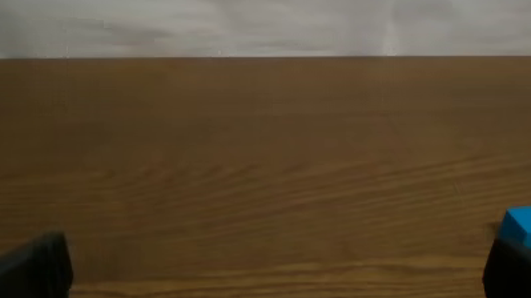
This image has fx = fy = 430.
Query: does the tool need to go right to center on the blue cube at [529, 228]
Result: Yes
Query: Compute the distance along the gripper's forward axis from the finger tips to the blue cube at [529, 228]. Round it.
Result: Approx. 0.19 meters
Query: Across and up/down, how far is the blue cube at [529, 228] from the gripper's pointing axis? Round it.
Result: 0.18 meters right and 0.16 meters down
